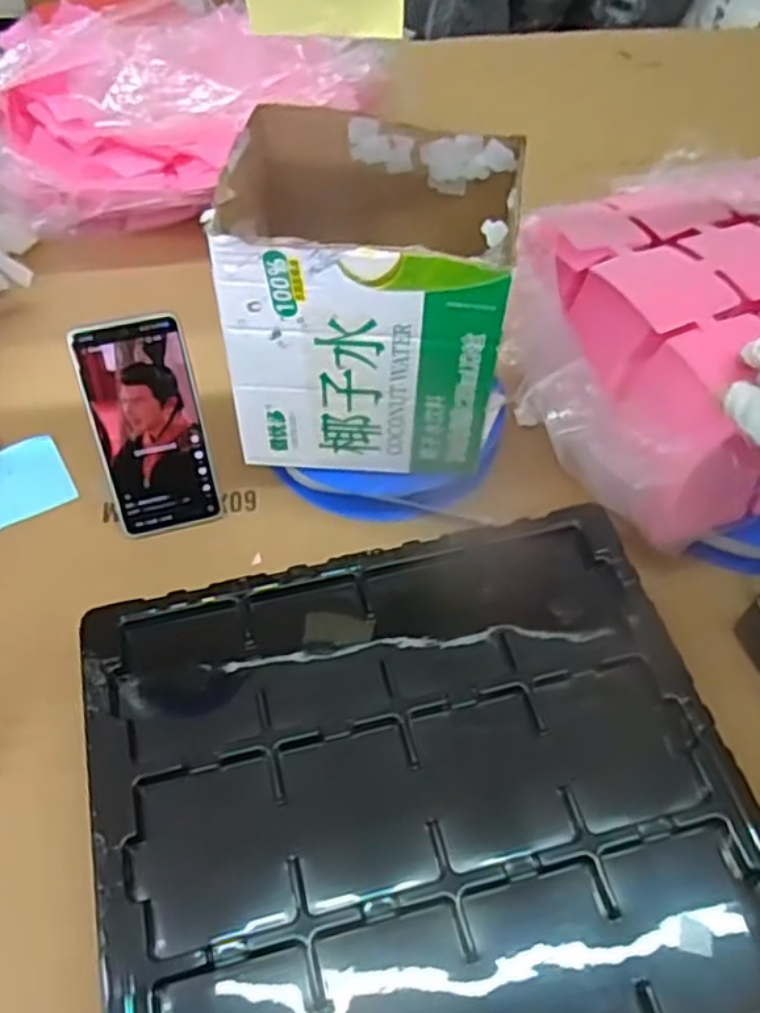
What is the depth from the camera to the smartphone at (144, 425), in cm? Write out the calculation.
Opposite edges: (120, 321), (176, 529)
Real span across the line of sight ≈ 16.2 cm
Apparent span = √((176 - 120)² + (529 - 321)²) = 215 px
Focal length ≈ 810 px
Depth = focal length · real span / apparent span = 810 · 16.2 / 215 = 61.0 cm
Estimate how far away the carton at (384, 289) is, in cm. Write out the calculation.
Opposite edges: (358, 114), (358, 471)
Real span across the line of sight ≈ 26.4 cm
Apparent span = 471 - 114 = 357 px
Depth = focal length · real span / apparent span = 810 · 26.4 / 357 = 59.9 cm
